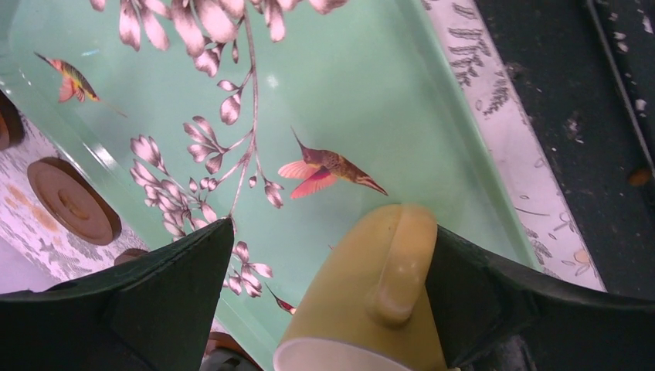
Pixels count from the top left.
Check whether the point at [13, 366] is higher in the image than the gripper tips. No.
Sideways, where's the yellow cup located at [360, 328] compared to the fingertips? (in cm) It's 1.5 cm to the right.
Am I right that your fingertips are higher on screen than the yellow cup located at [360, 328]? Yes.
